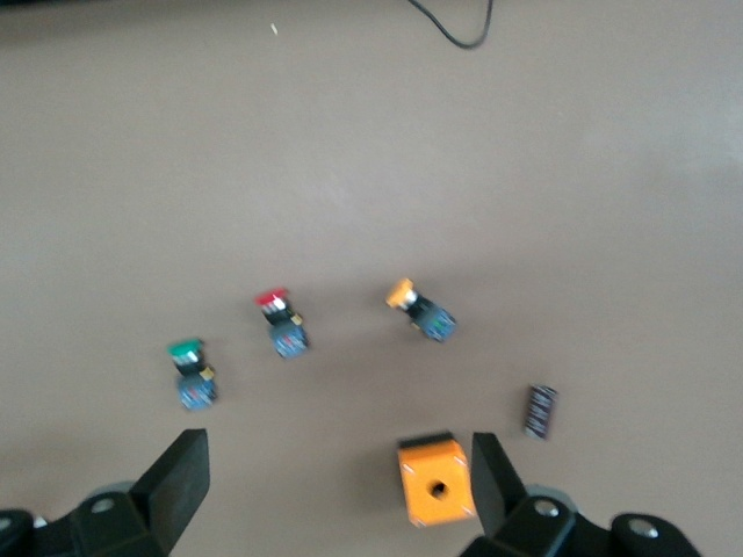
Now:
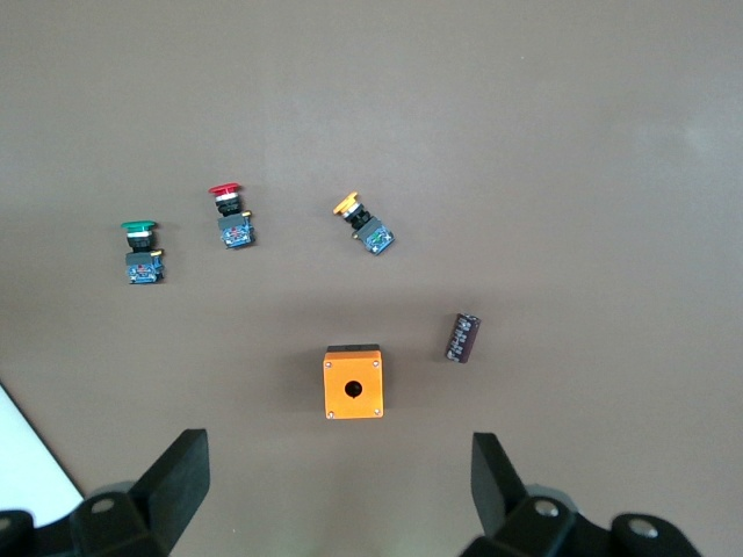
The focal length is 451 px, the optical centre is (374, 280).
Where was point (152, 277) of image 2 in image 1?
[206, 400]
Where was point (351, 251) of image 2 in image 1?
[411, 341]
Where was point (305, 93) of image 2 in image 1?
[340, 185]
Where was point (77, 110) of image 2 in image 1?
[106, 239]
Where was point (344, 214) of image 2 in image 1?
[402, 306]
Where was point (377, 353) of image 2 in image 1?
[454, 445]
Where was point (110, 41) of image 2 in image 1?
[132, 164]
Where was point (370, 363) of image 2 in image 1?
[450, 459]
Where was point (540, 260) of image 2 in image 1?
[608, 317]
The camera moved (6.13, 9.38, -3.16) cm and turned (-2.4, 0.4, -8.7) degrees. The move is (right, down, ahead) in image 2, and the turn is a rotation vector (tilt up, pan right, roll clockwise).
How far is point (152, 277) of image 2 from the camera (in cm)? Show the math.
Match in image 1: (206, 400)
Lens distortion: small
Corrected for the turn = (206, 400) rotated by (2.4, -0.4, 8.7) degrees = (189, 354)
Parallax in y = 354 - 277 = 77 px
Pixels from centre = 354 - 280 = 74 px
Depth = (focal length · move down - pixels from centre · move ahead) / parallax = (451 · 9.38 - 74 · (-3.16)) / 77 = (4230.38 - (-233.84)) / 77 = 4464.22 / 77 = 58.0 cm
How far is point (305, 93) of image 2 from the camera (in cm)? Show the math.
Match in image 1: (340, 185)
Lens distortion: small
Corrected for the turn = (340, 185) rotated by (2.4, -0.4, 8.7) degrees = (353, 161)
Parallax in y = 161 - 93 = 68 px
Pixels from centre = 161 - 280 = -119 px
Depth = (focal length · move down - pixels from centre · move ahead) / parallax = (451 · 9.38 - (-119) · (-3.16)) / 68 = (4230.38 - 376.04) / 68 = 3854.34 / 68 = 56.7 cm
